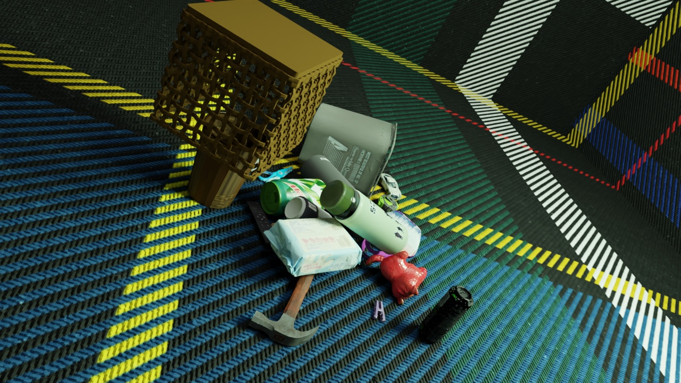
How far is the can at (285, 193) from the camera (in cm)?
112.1
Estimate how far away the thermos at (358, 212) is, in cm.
104.6
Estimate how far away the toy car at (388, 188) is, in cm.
146.0
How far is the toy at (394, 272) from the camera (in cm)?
106.9
